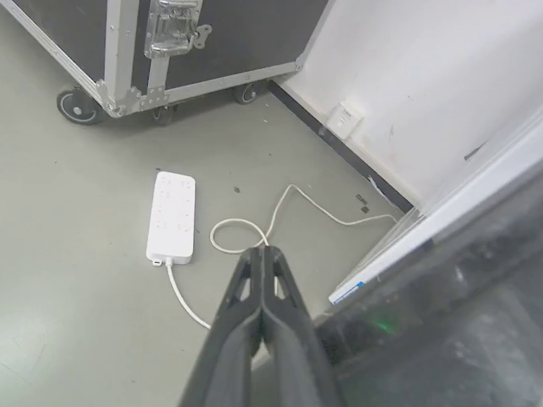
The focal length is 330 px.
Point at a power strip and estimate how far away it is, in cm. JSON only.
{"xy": [171, 222], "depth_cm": 75.5}
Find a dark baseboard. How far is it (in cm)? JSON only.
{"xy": [294, 107], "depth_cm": 127.0}
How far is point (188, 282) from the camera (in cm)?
71.2
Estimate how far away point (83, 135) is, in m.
0.86
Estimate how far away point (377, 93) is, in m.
1.04
